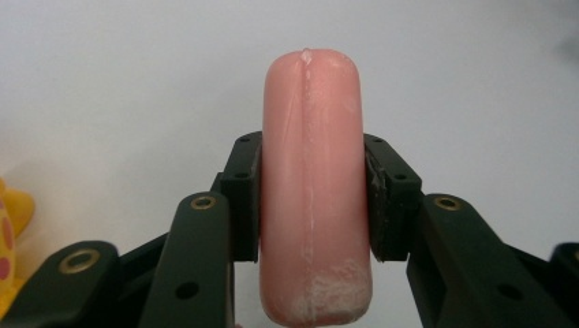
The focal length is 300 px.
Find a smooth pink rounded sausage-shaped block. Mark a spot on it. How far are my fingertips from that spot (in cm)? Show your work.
Where the fingertips would meet: pixel (302, 151), depth ≈ 10.8 cm
Smooth pink rounded sausage-shaped block: pixel (314, 260), depth ≈ 7.9 cm
Ahead = object depth - fingertip depth = 7.9 - 10.8 = -2.9 cm
Right of the fingertips ≈ 0.2 cm
Down from the fingertips ≈ 3.0 cm
Total distance = √(ahead² + right² + down²) = √((-2.9)² + 0.2² + 3.0²) = 4.2 cm
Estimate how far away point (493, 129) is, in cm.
23.7
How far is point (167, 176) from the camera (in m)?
0.202
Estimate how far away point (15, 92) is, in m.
0.216
